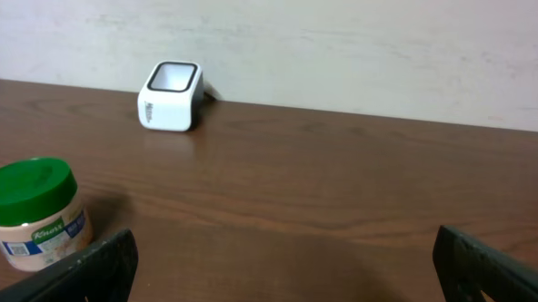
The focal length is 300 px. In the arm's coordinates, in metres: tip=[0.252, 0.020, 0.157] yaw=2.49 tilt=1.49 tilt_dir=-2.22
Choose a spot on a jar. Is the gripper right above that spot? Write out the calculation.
Jar: at (43, 229)
Spot straight below the gripper: below the picture
Gap right in the picture ≈ -0.189 m
Gap up in the picture ≈ 0.105 m
Picture right, in the arm's axes = (cos(yaw), sin(yaw)) = (cos(2.49), sin(2.49)) = (-0.795, 0.606)
Picture up, in the arm's axes = (-sin(yaw), cos(yaw)) = (-0.606, -0.795)
Move = gap right × picture right + gap up × picture up = -0.189 × (-0.795, 0.606) + 0.105 × (-0.606, -0.795) = (0.087, -0.198) m
Goal = tip + move = (0.252, 0.020) + (0.087, -0.198) = (0.339, -0.178) m
Length of the move = √(0.087² + (-0.198)²) = 0.216 m
Lined up (within 0.02 m)? 0.216 ≥ 0.02, so no
